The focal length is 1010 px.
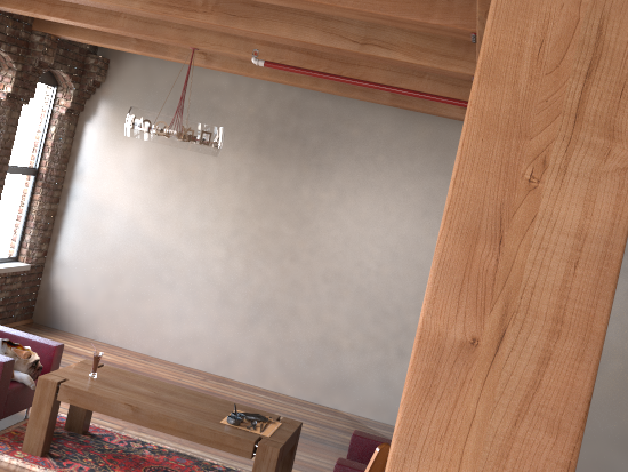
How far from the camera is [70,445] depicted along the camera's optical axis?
24.4 feet

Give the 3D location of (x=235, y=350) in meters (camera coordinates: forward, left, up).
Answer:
(11.12, 0.86, -1.23)

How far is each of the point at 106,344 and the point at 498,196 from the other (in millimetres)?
10003

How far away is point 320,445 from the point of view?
9331 millimetres

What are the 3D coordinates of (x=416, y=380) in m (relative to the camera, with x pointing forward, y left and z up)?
(1.75, -0.17, -0.24)

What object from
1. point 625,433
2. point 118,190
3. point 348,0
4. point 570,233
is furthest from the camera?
point 118,190

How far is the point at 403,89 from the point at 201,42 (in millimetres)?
1787

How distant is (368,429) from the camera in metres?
10.4

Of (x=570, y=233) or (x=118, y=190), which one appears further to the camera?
(x=118, y=190)

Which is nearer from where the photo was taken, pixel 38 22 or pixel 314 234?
pixel 38 22

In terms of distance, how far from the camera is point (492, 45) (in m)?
1.72

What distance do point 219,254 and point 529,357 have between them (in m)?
9.51

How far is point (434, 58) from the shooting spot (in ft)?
20.0

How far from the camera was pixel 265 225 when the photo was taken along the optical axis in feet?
36.2

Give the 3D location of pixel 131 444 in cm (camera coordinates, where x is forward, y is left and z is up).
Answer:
(784, 140, -159)

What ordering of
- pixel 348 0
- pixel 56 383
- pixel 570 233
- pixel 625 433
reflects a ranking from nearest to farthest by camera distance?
pixel 570 233 < pixel 348 0 < pixel 56 383 < pixel 625 433

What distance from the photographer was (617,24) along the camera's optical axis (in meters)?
1.68

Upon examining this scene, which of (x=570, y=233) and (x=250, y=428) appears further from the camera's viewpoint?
(x=250, y=428)

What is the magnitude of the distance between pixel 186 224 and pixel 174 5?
16.6 feet

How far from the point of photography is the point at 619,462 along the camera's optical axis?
10537mm

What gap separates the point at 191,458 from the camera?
7858mm

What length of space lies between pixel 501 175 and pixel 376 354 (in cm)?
927

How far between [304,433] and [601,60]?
323 inches
